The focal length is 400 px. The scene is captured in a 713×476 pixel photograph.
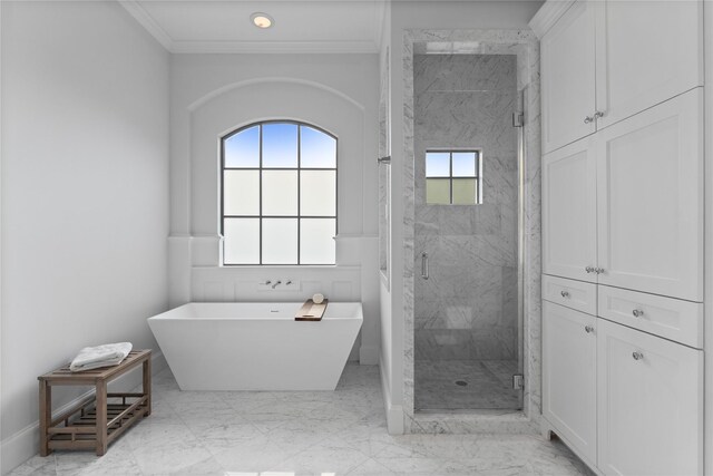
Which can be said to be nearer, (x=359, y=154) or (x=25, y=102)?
(x=25, y=102)

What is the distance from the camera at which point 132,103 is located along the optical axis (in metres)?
3.06

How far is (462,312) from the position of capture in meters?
2.70

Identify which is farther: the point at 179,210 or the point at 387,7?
the point at 179,210

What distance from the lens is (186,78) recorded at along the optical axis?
12.0 ft

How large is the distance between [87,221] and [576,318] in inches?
115

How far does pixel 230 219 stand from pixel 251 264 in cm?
50

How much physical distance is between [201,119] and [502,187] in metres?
2.79

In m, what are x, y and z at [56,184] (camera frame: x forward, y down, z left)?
(2.29, -0.31, 1.73)

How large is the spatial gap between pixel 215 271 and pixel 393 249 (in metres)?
2.04

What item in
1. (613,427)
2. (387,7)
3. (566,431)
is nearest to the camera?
(613,427)

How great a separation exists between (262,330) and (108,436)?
1.06 meters

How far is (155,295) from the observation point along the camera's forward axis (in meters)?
3.42

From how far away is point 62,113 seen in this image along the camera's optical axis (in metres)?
2.35

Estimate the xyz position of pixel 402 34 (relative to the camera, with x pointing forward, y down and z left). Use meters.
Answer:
(2.32, -1.19, -0.27)

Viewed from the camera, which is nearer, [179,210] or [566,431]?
[566,431]

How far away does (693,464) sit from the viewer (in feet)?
4.25

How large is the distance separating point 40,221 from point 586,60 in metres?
2.93

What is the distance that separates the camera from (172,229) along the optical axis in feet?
12.1

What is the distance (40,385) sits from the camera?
2.06m

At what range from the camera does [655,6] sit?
1.44 m

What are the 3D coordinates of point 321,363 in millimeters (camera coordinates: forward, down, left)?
(2941, 933, 260)

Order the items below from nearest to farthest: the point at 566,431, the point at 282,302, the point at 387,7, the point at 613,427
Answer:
the point at 613,427, the point at 566,431, the point at 387,7, the point at 282,302
